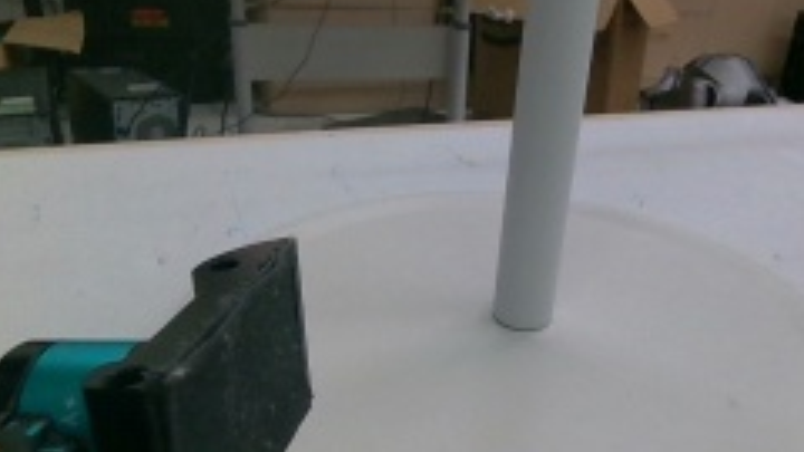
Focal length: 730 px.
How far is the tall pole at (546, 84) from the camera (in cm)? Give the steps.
Physical size ≈ 1.8 cm
Endpoints: (517, 80), (584, 91)
Apparent size = sqrt((584 - 517)^2 + (91 - 80)^2) = 68 px
Depth = focal length * physical size / apparent size = 730 * 1.8 / 68 = 19.3 cm
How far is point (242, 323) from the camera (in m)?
0.081
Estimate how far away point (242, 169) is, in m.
0.364
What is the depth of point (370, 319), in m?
0.225
